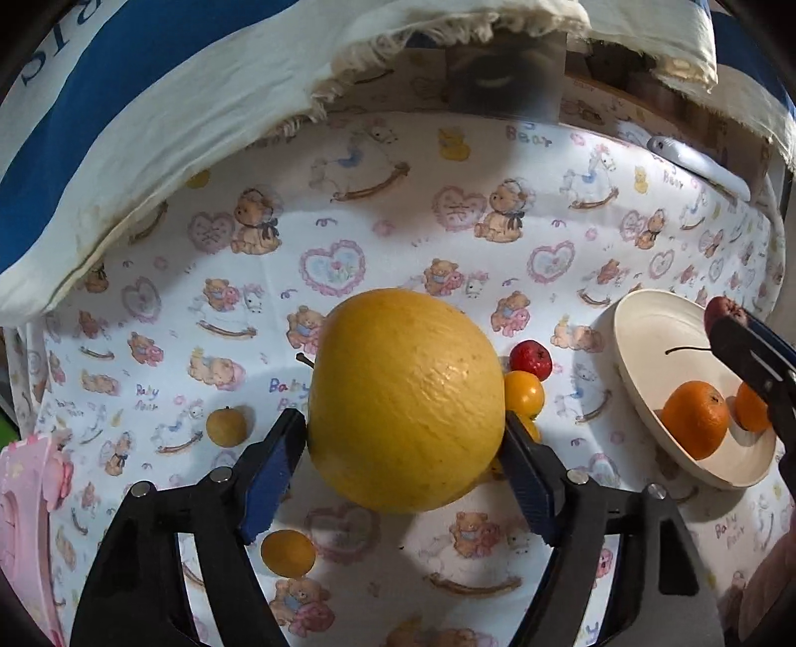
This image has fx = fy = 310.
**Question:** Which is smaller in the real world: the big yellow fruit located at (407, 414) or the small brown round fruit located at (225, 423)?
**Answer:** the small brown round fruit

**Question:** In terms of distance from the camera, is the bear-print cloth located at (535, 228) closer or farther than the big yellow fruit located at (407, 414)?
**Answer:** farther

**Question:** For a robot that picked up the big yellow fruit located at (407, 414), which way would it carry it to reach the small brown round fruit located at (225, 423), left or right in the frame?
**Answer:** left

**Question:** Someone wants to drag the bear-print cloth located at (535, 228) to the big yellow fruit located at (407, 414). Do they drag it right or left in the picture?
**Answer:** left

